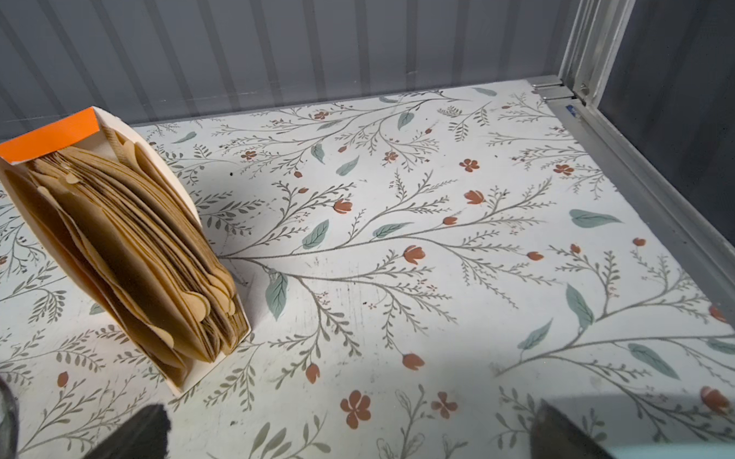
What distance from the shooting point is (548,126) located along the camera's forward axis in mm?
357

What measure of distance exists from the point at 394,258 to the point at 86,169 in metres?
0.19

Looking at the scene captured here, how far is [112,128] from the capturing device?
201mm

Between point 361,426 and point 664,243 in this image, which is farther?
point 664,243

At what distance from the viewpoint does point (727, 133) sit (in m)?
0.29

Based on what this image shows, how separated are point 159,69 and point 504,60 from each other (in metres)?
0.42

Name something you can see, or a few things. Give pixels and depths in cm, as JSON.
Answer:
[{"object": "coffee filters", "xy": [128, 242], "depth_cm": 18.6}]

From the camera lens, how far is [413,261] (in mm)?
259

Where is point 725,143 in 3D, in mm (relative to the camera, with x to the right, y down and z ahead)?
(272, -62, 290)

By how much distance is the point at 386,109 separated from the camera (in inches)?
15.80

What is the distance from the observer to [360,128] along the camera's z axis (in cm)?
38.1

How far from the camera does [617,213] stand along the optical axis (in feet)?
0.90

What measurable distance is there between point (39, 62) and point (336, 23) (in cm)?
35.7

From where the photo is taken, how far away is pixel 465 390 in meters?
0.20

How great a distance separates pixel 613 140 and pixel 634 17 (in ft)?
0.39

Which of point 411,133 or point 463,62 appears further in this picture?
point 463,62

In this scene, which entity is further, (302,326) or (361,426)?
(302,326)

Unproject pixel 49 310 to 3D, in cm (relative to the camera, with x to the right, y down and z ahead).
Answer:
(-22.7, 5.4, 25.3)
